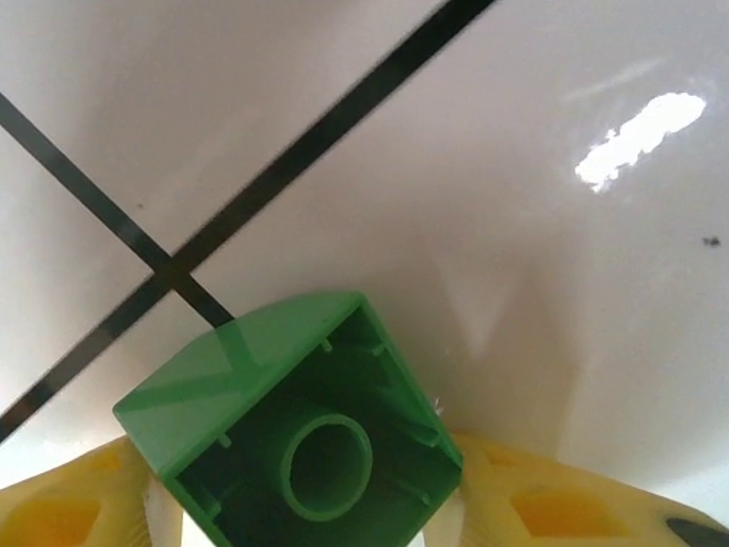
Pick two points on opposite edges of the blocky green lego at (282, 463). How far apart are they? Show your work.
Physical size ≈ 3.1 cm
Endpoints: (198, 525), (409, 372)
Size in pixels = √((409 − 198)² + (525 − 372)²) = 261 px
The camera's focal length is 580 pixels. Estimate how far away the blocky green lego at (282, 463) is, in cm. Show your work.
Depth = focal length × physical size / size in pixels = 580 × 3.1 / 261 = 6.9 cm
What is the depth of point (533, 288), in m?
0.076
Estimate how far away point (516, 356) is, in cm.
8.0
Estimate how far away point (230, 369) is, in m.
0.074
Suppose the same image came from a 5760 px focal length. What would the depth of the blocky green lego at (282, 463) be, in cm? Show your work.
Depth = focal length × physical size / size in pixels = 5760 × 3.1 / 261 = 68.4 cm
